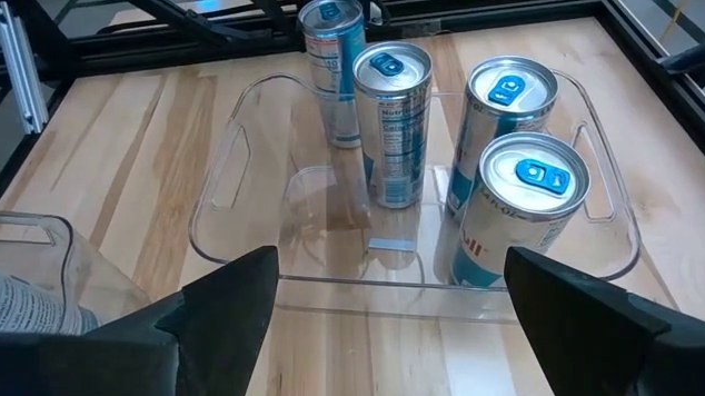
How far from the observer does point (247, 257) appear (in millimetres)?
96

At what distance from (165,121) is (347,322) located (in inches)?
13.24

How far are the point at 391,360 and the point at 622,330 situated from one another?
22.1cm

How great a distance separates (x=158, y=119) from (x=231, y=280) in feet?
1.445

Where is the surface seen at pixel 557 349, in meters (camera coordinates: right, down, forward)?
(0.047, 0.035, 0.082)

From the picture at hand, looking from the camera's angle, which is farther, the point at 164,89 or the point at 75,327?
the point at 164,89

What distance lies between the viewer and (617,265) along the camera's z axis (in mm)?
283

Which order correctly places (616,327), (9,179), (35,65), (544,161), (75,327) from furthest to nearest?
(35,65), (9,179), (75,327), (544,161), (616,327)

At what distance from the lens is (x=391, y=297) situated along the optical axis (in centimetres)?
29.0

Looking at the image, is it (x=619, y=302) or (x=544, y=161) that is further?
(x=544, y=161)

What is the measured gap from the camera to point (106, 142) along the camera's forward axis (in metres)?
0.435

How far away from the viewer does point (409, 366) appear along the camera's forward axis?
10.20 inches

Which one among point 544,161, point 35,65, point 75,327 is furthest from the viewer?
point 35,65

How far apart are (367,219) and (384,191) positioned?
0.050m

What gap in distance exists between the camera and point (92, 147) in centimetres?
43.3

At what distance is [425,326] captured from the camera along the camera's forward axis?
0.274 meters

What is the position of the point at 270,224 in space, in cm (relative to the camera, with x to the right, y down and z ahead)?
(-7.7, 2.5, 34.3)

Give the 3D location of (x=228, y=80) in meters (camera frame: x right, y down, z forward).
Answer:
(-0.163, -0.154, 0.479)

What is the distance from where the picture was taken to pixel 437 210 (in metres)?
0.330

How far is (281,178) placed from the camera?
373 mm

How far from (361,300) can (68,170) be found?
37.2 centimetres

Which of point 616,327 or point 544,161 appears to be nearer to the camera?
point 616,327

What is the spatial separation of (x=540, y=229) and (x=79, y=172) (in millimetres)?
468
